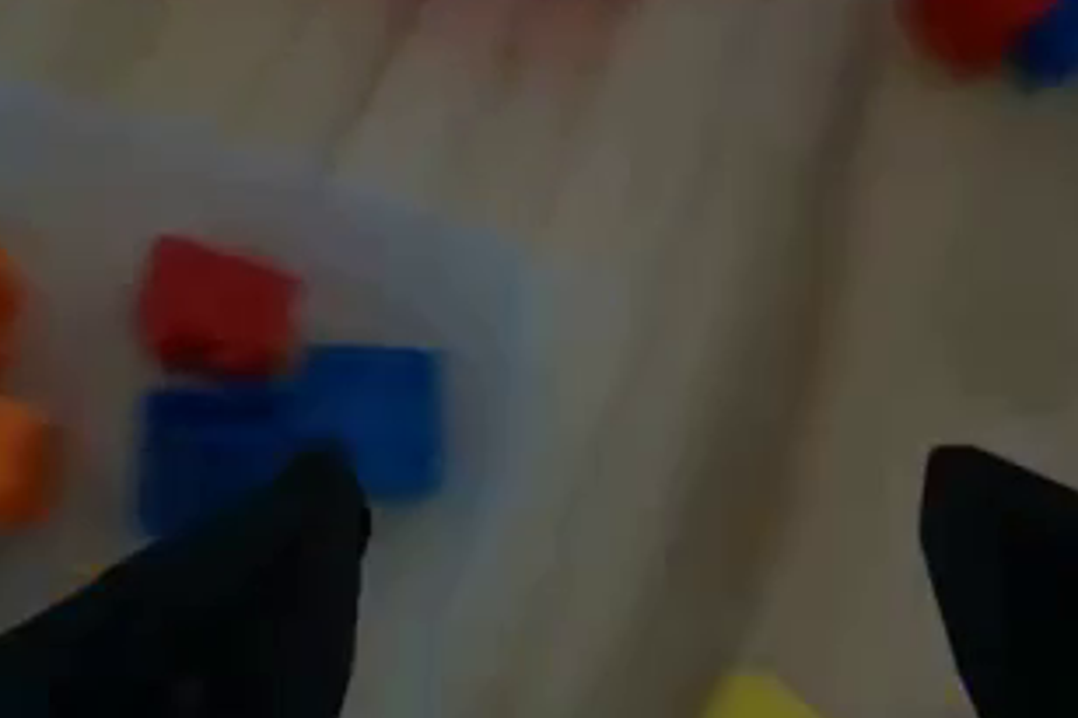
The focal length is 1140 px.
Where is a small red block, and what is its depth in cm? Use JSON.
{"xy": [215, 313], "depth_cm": 24.5}
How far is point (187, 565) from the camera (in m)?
0.077
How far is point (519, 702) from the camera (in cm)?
26.1
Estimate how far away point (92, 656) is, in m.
0.064
